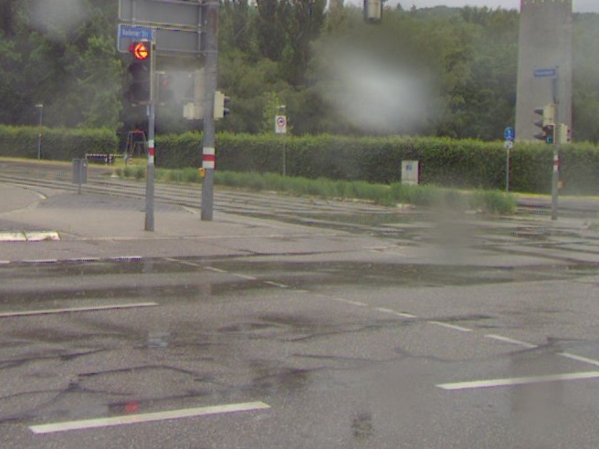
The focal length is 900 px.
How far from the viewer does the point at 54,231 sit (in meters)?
14.7

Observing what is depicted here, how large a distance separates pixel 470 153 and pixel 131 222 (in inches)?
1474

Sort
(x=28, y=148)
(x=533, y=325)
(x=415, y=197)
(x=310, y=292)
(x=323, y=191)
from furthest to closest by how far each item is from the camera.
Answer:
(x=28, y=148) > (x=323, y=191) > (x=415, y=197) > (x=310, y=292) > (x=533, y=325)

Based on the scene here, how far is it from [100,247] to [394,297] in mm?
4961

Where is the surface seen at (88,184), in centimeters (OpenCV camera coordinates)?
(-652, -112, 2746)

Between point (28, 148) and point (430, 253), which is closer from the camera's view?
point (430, 253)

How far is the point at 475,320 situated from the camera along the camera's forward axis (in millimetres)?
8668

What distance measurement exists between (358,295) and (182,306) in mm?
11821

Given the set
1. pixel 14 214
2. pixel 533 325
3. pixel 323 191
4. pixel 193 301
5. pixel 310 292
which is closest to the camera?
pixel 533 325

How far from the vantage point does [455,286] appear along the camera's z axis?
11118 mm

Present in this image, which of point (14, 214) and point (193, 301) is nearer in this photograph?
point (14, 214)

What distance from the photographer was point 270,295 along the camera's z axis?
957 cm

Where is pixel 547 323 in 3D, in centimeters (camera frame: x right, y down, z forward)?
(212, 82, 890)

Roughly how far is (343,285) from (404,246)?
5319 millimetres

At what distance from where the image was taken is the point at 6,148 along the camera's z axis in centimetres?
7539

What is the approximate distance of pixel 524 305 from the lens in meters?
9.94

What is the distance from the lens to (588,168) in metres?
51.3

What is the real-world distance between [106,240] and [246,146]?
45301 millimetres

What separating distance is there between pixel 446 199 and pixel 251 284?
21930 millimetres

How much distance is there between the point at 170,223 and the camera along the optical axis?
17.2 m

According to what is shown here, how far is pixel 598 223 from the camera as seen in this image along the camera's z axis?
27934mm

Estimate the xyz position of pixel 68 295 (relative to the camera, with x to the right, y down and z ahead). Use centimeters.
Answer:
(-225, 70, 872)

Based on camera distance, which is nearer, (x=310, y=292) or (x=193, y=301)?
(x=310, y=292)
